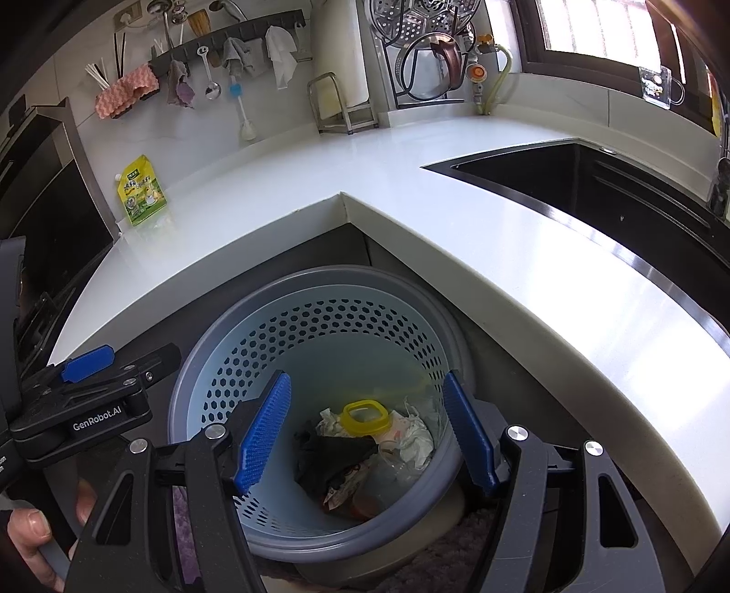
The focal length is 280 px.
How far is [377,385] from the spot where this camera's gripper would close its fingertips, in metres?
0.27

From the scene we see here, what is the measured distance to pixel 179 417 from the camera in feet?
0.66

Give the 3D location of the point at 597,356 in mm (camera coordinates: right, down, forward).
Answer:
(99, 20, 90)

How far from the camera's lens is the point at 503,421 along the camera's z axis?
80mm

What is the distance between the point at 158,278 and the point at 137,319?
5.1 cm

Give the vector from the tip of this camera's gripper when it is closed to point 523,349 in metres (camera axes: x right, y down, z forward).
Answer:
(0.082, -0.016, 0.002)

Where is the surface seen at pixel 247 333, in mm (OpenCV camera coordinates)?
(-135, 25, 299)

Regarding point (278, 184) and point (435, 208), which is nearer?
point (435, 208)

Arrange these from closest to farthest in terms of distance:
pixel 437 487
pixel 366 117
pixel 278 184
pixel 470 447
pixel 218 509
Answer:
pixel 218 509 → pixel 470 447 → pixel 437 487 → pixel 278 184 → pixel 366 117

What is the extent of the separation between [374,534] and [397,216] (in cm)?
21.0

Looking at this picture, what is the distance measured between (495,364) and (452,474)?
0.268 ft

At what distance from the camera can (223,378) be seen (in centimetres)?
27.9

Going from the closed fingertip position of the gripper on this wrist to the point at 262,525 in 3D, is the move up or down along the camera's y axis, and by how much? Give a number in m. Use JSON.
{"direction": "down", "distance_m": 0.124}

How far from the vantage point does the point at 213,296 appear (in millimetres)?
268

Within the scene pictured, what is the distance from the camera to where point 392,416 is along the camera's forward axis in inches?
15.86

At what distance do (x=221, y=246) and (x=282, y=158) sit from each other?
38.3 centimetres

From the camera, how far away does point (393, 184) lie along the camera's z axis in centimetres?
25.8

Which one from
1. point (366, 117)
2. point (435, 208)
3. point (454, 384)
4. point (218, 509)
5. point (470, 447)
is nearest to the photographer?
point (218, 509)

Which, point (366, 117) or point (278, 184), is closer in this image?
point (278, 184)

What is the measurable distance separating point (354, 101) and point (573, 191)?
0.49 meters

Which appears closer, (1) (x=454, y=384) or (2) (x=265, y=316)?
(1) (x=454, y=384)

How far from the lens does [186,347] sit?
11.06 inches

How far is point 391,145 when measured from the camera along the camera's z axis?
1.286 ft

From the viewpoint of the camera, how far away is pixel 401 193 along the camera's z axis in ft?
0.77

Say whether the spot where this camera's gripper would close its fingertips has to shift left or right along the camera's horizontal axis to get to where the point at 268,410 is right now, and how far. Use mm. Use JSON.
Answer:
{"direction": "left", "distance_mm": 36}

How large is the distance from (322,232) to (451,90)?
0.58 metres

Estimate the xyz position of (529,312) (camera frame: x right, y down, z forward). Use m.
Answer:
(0.077, 0.001, 0.117)
